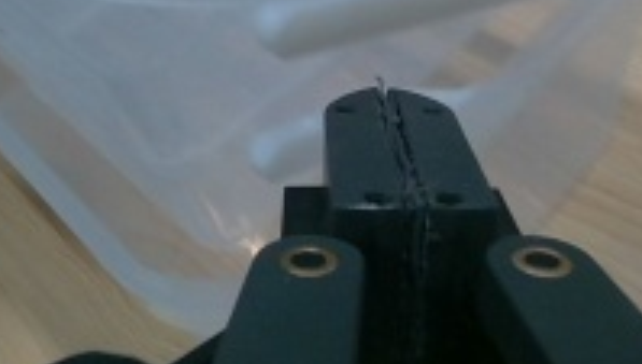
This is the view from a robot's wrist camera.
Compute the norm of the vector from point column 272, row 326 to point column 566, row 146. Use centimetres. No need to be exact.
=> Approximately 19 cm.
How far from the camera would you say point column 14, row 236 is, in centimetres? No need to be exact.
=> Approximately 28 cm.
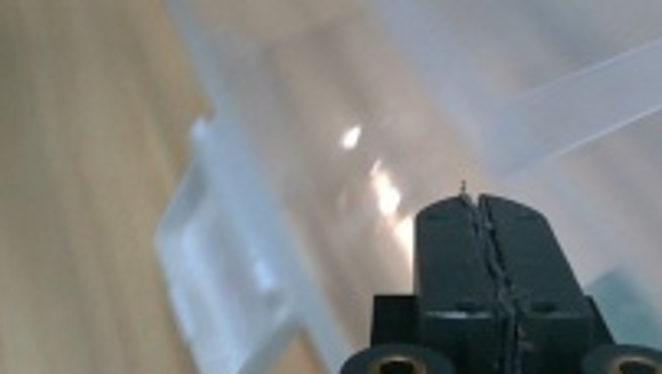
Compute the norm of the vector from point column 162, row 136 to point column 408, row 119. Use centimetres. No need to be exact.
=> Approximately 12 cm.
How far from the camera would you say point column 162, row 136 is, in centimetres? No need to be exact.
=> Approximately 34 cm.
